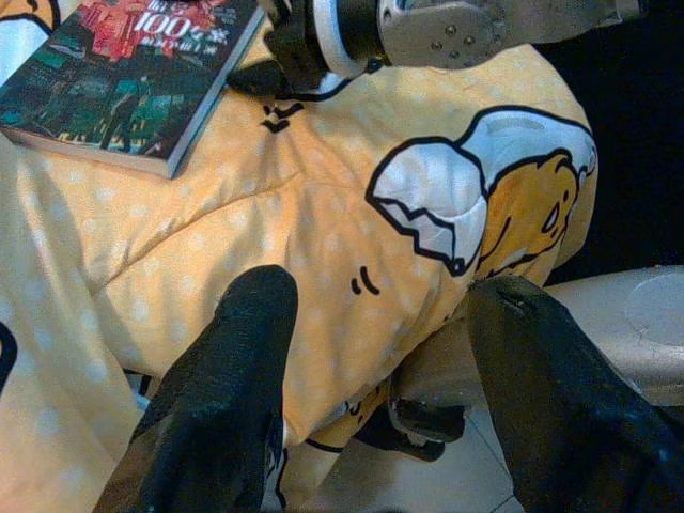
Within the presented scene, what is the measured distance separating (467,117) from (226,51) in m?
0.207

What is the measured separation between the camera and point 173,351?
26.4 centimetres

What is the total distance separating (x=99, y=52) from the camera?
1.092 ft

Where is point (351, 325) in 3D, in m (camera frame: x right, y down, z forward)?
(0.000, 0.054, 0.337)

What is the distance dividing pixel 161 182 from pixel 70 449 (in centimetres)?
16.2

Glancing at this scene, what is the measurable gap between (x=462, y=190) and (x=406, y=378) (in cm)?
24.5

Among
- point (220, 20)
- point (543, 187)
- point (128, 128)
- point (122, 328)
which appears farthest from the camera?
point (543, 187)

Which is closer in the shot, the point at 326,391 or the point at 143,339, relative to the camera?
the point at 143,339

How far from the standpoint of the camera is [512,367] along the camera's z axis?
81mm

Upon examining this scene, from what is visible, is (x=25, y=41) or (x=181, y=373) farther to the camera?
(x=25, y=41)

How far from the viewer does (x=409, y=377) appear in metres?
0.498

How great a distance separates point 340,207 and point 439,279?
0.361 ft

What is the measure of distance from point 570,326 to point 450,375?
37.0 cm

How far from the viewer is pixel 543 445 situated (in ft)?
0.227

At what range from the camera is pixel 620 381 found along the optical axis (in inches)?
2.67

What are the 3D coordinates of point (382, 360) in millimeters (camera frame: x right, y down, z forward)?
(27, 89, 368)

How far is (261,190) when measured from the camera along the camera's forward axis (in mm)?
306

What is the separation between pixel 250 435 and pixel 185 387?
0.013m

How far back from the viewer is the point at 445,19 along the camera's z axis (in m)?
0.217

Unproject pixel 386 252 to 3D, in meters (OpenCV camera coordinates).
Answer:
(0.028, -0.002, 0.336)

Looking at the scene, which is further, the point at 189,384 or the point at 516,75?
the point at 516,75

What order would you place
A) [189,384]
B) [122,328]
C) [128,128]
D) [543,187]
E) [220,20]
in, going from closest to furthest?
[189,384] < [122,328] < [128,128] < [220,20] < [543,187]

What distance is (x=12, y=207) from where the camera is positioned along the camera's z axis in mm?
236
